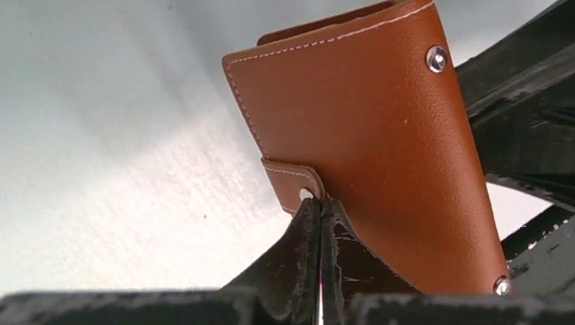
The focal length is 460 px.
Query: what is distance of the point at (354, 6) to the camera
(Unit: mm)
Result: around 205 millimeters
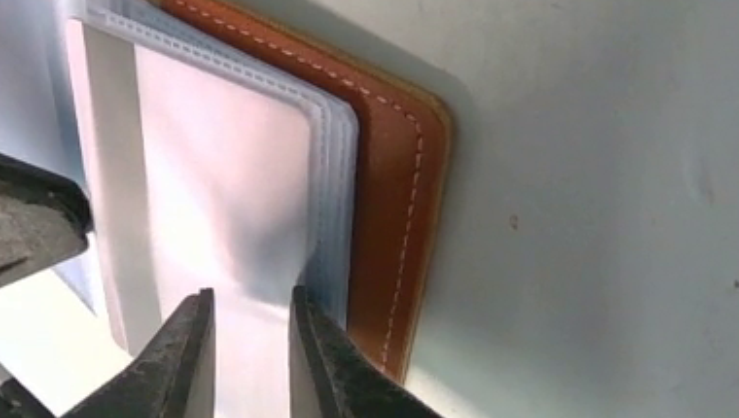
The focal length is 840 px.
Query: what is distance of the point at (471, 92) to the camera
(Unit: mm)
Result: around 112 millimeters
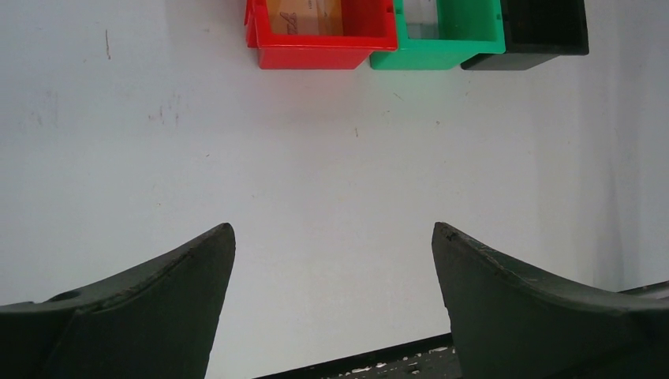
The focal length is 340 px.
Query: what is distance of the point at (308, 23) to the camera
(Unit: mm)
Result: around 341 millimeters
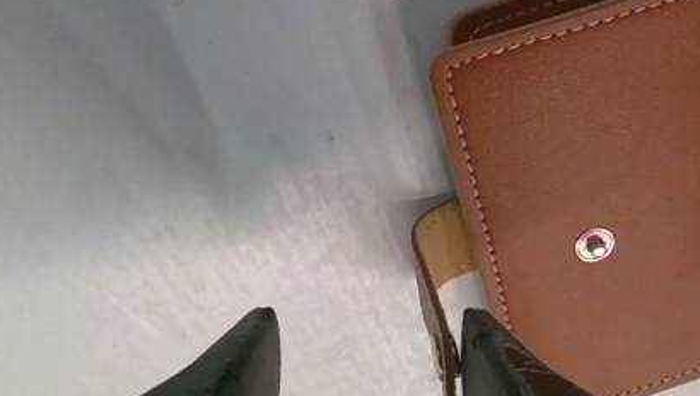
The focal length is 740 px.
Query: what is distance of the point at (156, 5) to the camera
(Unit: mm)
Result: around 142 millimeters
